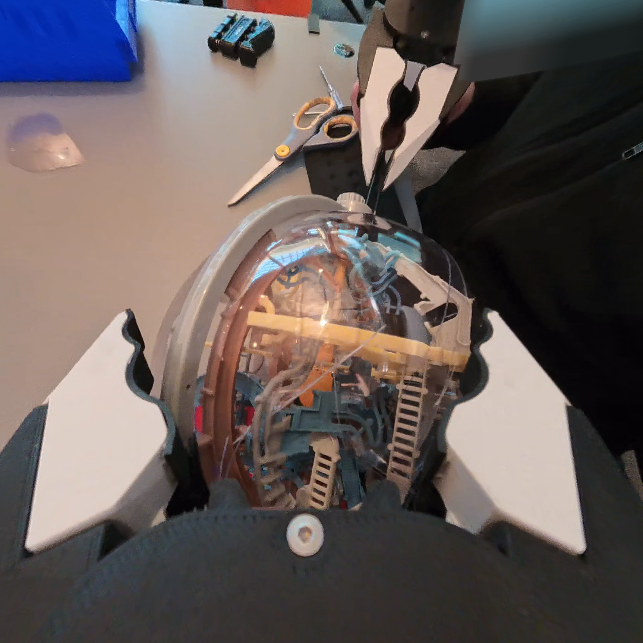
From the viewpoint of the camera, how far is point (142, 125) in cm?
37.8

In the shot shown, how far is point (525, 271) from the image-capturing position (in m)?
0.271

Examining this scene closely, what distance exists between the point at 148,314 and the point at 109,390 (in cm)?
24.8

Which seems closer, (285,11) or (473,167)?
(473,167)

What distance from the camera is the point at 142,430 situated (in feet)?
0.224

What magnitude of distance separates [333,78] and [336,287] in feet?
1.600

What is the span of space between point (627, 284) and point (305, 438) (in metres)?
0.250

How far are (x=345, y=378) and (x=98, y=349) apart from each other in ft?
0.299

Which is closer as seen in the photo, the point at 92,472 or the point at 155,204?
the point at 92,472

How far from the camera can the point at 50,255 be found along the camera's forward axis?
0.299m

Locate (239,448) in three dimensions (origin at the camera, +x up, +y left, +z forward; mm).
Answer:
(-49, 32, 114)

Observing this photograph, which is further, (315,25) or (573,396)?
(315,25)

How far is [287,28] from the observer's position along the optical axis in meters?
0.496

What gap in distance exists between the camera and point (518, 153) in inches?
11.37

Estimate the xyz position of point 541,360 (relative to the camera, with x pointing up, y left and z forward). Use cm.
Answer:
(-3.6, -19.7, 28.0)

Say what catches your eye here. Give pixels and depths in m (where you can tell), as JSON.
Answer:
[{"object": "blue bin", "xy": [39, 27], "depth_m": 0.327}, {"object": "grey seam ring", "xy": [198, 317]}, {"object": "clear maze sphere", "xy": [318, 356]}, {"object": "grey table", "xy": [66, 239], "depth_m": 0.307}, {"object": "clear plastic scrap", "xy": [43, 143]}, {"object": "grey knob", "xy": [353, 201], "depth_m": 0.193}]

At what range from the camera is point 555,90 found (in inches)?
10.90

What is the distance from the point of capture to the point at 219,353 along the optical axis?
11.9 centimetres
